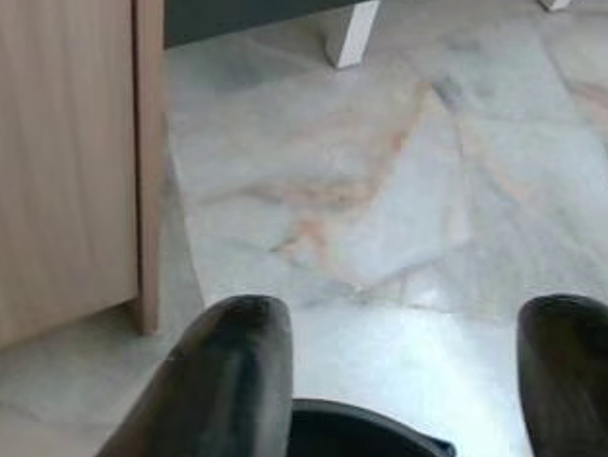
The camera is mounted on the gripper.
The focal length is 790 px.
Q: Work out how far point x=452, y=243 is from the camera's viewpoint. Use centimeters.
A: 94.5 cm.
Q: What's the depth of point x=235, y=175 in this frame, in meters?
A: Depth: 0.933 m.
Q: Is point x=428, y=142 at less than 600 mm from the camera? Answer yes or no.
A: No
